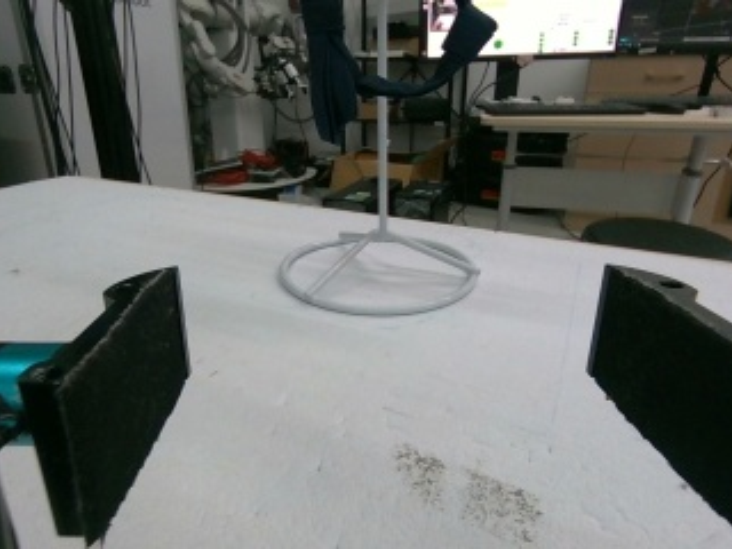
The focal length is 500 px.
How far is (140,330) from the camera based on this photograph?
0.254 ft

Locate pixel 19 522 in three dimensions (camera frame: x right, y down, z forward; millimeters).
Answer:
(-112, 81, 153)

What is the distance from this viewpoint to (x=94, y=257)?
377 millimetres

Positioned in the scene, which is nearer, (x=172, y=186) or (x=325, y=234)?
(x=325, y=234)

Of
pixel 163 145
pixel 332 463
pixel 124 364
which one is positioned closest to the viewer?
pixel 124 364

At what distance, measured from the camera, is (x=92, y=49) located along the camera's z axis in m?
1.265

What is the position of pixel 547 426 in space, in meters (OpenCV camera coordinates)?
(0.072, 0.061, 0.203)

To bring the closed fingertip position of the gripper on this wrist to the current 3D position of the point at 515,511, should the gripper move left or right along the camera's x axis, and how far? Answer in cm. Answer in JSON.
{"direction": "right", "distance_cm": 4.7}

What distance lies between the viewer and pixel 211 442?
19.0 cm

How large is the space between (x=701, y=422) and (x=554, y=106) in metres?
1.559

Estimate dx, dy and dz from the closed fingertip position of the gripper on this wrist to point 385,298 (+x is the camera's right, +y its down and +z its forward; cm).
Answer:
(1.0, 0.9, 19.9)

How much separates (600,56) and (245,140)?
2120 mm

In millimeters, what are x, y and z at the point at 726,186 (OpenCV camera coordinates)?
(1498, -368, 2155)

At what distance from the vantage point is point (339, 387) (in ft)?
0.740

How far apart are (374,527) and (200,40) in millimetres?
2984

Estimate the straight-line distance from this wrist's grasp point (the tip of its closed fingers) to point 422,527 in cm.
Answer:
8.8

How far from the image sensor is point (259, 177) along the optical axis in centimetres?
301.1

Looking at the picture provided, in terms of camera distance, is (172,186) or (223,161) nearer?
(172,186)

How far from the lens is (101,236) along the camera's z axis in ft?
1.393

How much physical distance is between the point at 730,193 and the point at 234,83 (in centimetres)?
248.3

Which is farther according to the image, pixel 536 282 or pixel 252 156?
pixel 252 156

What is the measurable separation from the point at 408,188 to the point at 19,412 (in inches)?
74.65

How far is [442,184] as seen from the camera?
198.5 cm

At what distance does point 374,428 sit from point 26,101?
2.370 meters

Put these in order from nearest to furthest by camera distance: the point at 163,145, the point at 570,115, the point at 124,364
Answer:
1. the point at 124,364
2. the point at 570,115
3. the point at 163,145

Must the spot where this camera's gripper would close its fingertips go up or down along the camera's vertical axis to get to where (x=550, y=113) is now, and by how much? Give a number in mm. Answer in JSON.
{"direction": "up", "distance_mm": 451}

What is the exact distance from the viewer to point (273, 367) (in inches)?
9.45
